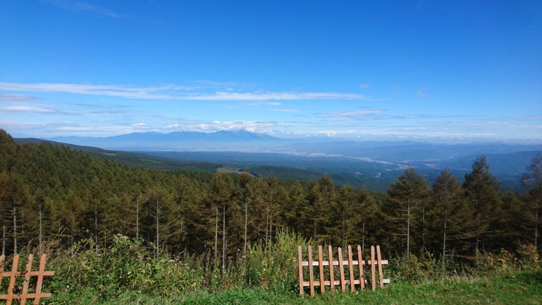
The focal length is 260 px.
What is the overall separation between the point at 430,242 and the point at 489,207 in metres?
6.03

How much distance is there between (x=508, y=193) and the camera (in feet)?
103

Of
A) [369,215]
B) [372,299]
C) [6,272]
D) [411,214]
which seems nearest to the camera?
[6,272]

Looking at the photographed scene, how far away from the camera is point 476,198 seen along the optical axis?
77.5ft

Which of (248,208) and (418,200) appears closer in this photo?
(418,200)

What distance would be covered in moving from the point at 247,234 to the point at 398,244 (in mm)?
16790

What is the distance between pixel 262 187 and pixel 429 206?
16399mm

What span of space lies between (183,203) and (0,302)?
29421mm

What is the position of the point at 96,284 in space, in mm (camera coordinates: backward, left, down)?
(-5738, 3846, 2919)

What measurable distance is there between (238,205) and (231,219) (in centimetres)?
164

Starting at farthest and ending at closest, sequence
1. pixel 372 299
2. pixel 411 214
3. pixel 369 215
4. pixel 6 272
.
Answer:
pixel 369 215
pixel 411 214
pixel 372 299
pixel 6 272

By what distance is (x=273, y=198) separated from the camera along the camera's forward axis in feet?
100

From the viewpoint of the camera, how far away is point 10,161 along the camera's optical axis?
62.0 m

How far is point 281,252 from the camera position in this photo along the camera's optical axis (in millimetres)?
9296

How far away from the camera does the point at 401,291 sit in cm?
692

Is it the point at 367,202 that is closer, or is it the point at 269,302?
the point at 269,302

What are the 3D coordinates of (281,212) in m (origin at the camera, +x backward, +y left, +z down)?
(-31.86, -1.34, 7.41)

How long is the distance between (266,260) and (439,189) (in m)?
20.2

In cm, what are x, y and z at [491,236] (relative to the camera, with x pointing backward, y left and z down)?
(-2344, -1995, 763)

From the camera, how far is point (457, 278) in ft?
26.3

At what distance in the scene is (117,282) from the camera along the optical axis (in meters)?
6.06

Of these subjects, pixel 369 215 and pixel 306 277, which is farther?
pixel 369 215

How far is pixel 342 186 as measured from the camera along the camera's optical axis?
28.3 m
